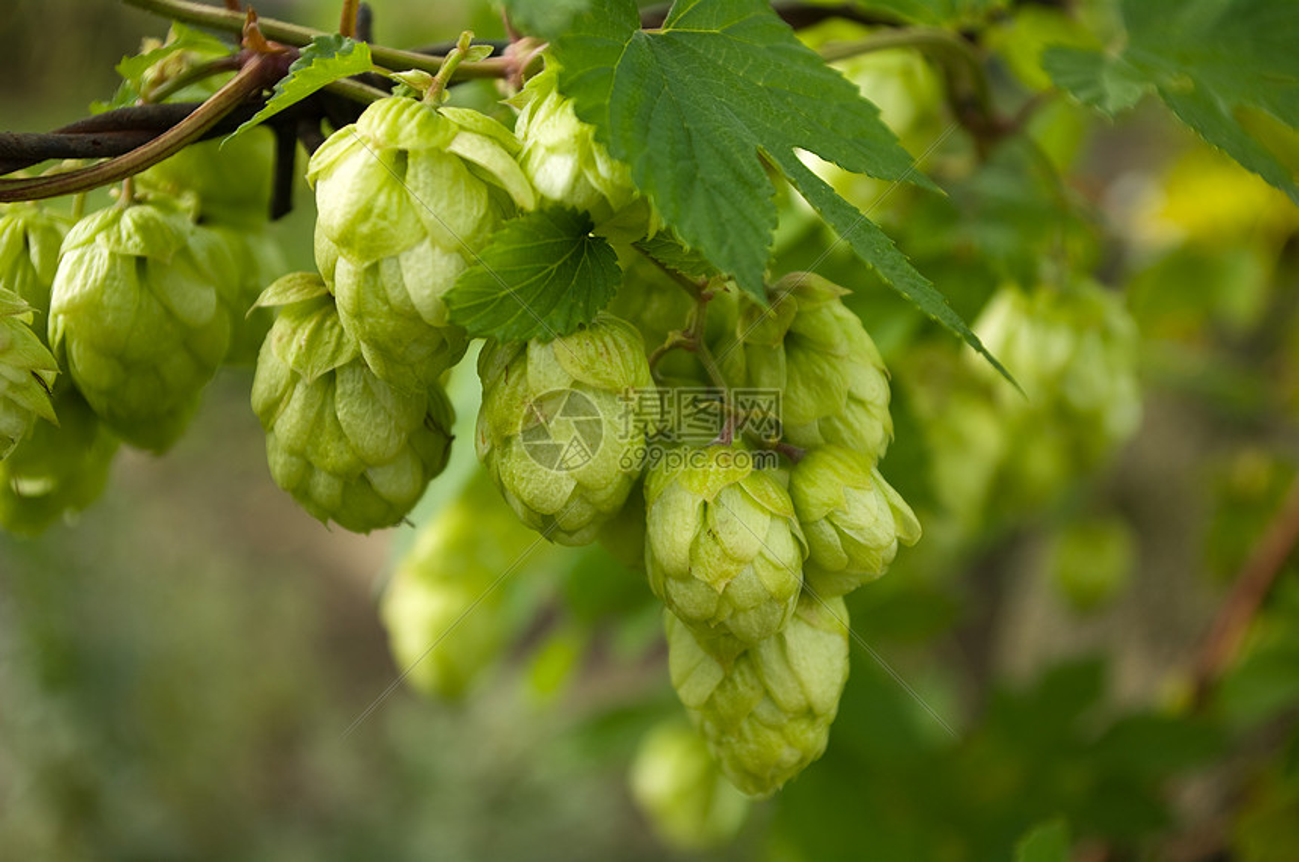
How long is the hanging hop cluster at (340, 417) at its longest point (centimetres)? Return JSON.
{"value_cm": 3.7}
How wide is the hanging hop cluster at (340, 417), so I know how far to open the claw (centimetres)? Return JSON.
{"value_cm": 2.6}
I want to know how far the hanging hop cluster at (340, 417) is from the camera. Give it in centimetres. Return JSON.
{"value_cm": 21.8}
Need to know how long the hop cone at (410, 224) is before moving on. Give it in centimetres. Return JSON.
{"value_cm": 3.5}
